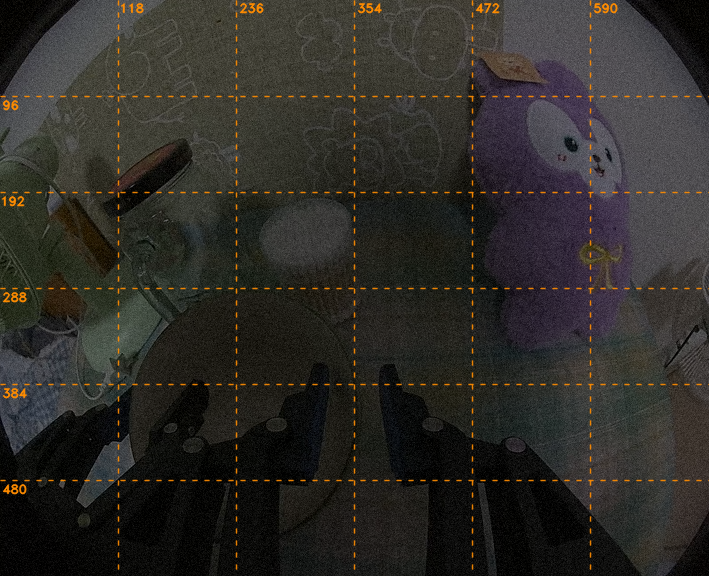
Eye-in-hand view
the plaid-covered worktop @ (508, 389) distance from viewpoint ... 15.3 cm.
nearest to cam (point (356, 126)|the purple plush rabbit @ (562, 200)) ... The purple plush rabbit @ (562, 200).
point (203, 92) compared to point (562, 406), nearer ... Point (562, 406).
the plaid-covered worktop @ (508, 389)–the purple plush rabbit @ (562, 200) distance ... 12.4 cm.
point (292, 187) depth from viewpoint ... 25.6 cm.
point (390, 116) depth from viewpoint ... 18.8 cm.
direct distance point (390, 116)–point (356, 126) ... 3.1 cm.
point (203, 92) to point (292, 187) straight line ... 13.9 cm.
